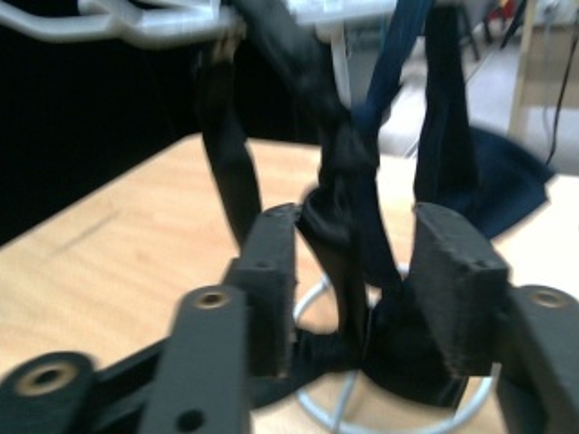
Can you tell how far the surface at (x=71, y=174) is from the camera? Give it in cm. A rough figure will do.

113 cm

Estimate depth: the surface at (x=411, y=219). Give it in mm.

353 mm

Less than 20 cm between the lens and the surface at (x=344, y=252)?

Yep

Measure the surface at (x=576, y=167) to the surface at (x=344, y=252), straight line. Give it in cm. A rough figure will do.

174 cm

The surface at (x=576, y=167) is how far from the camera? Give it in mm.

1442 mm

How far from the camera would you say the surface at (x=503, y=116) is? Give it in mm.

1981 mm

